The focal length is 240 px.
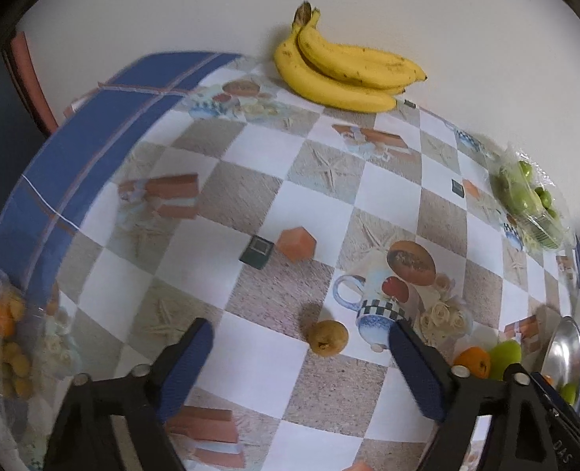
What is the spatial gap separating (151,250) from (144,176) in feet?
0.281

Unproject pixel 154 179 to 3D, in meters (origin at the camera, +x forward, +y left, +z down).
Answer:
(0.211, 0.135, -0.058)

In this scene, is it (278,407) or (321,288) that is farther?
(321,288)

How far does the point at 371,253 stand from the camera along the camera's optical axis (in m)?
0.197

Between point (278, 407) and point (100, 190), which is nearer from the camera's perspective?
point (278, 407)

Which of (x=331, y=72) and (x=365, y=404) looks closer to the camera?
(x=365, y=404)

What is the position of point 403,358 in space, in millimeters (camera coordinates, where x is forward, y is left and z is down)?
(80, -45, 49)

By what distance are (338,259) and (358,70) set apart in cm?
23.0

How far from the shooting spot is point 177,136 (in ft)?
0.777

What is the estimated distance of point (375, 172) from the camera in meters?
0.235

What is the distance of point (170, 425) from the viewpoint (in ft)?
0.404

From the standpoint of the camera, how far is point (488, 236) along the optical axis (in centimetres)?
21.9

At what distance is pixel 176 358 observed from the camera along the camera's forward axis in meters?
0.068

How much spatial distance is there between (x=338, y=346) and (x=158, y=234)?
0.169 meters

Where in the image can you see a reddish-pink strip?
[30,79]

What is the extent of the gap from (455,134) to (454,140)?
2.3 cm

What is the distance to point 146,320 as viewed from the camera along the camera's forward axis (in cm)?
15.7

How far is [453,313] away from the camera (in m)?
0.179
